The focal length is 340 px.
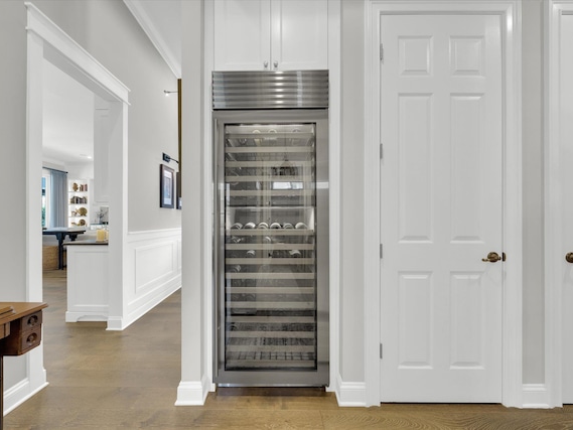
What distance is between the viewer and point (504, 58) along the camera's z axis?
7.03 feet

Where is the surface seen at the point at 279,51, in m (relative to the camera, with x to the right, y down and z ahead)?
(-0.05, -1.08, 2.24)

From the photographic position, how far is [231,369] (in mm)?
2213

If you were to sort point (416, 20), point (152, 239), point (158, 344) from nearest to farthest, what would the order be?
point (416, 20) < point (158, 344) < point (152, 239)

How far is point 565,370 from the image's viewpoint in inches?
85.0

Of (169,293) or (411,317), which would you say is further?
(169,293)

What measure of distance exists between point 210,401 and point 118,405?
1.86 feet

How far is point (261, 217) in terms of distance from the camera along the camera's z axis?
2288 mm

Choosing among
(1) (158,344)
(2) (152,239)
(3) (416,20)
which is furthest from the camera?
(2) (152,239)

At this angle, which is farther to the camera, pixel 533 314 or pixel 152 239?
pixel 152 239

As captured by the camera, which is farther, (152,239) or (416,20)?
(152,239)

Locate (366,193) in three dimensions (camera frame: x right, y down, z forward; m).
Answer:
(0.49, -0.13, 2.11)

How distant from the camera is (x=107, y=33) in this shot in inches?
129

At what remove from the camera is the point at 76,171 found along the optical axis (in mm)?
10558

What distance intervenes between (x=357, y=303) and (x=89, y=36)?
3203 mm

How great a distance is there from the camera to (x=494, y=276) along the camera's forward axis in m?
2.14

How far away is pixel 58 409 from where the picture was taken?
1999mm

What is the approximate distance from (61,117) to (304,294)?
6.61 m

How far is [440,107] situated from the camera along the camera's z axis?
2.13m

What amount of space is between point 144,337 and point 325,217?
2.27 metres

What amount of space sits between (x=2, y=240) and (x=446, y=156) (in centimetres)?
274

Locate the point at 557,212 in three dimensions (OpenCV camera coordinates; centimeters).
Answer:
(165, -1, 214)

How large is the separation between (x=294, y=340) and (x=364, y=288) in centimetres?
61
